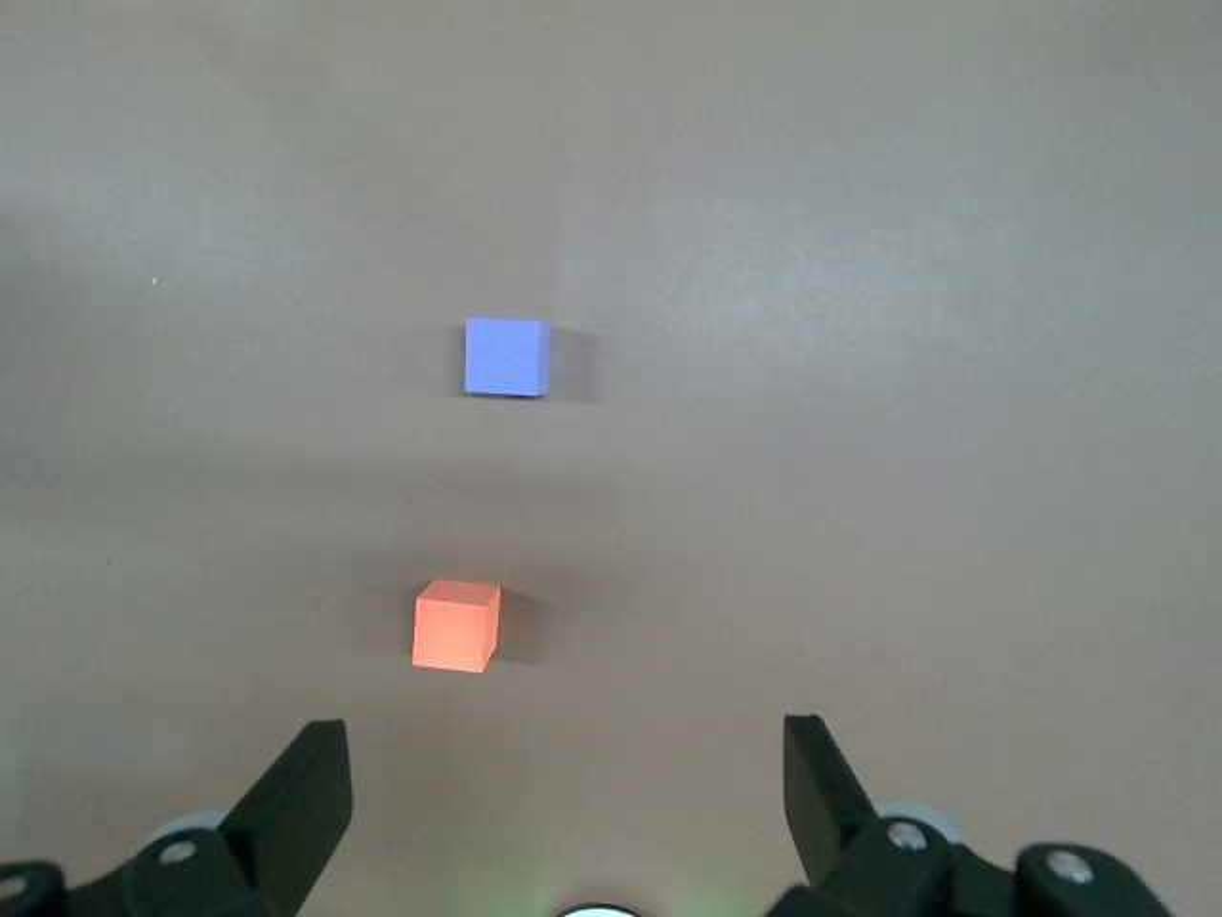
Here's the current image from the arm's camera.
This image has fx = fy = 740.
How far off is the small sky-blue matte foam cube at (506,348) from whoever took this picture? approx. 59.7 cm
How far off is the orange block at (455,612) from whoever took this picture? approx. 63.3 cm
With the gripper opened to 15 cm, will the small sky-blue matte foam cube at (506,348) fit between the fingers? yes
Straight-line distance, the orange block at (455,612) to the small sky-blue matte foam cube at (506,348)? approx. 22.8 cm
